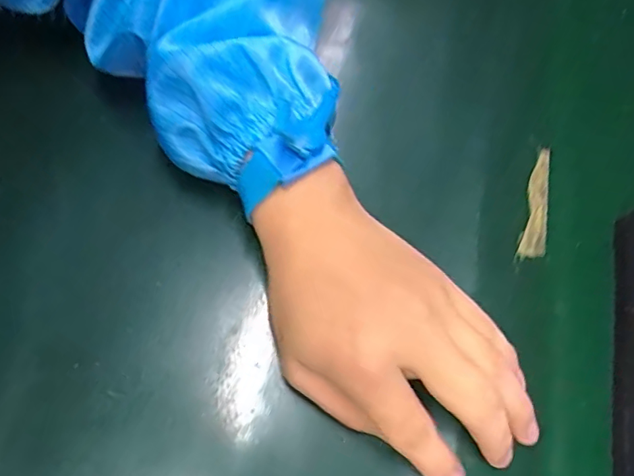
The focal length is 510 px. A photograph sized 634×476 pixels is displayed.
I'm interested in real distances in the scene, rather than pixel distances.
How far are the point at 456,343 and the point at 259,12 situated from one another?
16.8 centimetres

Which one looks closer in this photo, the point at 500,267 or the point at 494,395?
the point at 494,395

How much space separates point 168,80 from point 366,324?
0.14 meters

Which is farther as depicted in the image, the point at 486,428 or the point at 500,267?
the point at 500,267

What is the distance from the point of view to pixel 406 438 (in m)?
0.21

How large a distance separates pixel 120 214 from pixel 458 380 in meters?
0.19

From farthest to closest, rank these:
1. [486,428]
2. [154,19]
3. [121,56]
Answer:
[121,56], [154,19], [486,428]

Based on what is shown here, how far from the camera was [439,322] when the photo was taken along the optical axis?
208mm

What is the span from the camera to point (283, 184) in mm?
223

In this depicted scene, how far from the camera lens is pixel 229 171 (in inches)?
9.53

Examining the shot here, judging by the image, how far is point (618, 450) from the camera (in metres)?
0.23

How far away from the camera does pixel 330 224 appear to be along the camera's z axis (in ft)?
0.75

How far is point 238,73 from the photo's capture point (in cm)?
22.4

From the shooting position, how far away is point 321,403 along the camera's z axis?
22.5 cm

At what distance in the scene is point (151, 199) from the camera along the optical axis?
27.8cm

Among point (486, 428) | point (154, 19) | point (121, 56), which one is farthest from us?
point (121, 56)

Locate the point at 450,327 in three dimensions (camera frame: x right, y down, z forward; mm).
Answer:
(55, 37, 210)

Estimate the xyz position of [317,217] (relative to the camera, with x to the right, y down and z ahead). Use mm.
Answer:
(0, -9, 229)

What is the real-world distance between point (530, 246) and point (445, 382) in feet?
0.38

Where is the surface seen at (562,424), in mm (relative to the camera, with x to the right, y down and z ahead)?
(117, 89, 244)

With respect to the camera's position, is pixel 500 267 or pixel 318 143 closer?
pixel 318 143

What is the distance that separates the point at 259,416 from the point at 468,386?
0.316 ft

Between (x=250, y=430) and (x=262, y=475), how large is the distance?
20 mm
